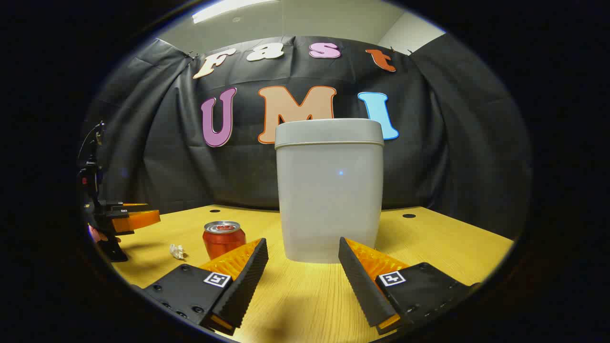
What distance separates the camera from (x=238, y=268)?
0.082 metres

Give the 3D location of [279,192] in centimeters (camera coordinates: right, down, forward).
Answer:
(-4.4, 3.3, 26.6)

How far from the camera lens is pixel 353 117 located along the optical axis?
62.6 centimetres

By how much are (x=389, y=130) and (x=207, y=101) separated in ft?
3.061

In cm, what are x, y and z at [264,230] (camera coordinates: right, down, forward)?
(-13.1, 20.1, 45.8)

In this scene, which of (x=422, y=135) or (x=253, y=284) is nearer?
(x=253, y=284)

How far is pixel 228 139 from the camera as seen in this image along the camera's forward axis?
0.609m

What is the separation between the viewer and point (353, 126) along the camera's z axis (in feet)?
0.740

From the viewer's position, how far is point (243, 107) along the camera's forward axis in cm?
60.2

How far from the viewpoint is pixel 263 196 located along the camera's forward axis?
0.689 meters

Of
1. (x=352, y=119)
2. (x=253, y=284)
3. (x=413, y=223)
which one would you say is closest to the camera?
(x=253, y=284)

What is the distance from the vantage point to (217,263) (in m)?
0.084

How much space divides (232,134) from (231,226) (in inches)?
22.36

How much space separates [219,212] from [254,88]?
696 millimetres

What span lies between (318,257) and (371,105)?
0.722 meters

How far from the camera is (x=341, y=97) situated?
608mm

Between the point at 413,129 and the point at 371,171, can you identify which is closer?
the point at 371,171

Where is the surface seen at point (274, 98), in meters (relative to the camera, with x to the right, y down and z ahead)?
(-0.131, -0.379, 0.575)

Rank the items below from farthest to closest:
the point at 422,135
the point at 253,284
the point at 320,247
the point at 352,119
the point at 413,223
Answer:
1. the point at 422,135
2. the point at 413,223
3. the point at 320,247
4. the point at 352,119
5. the point at 253,284

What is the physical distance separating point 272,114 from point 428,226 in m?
0.773

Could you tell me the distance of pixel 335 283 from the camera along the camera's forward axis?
0.194 m

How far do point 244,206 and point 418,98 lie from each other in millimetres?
1165

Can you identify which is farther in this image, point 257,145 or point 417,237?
point 257,145
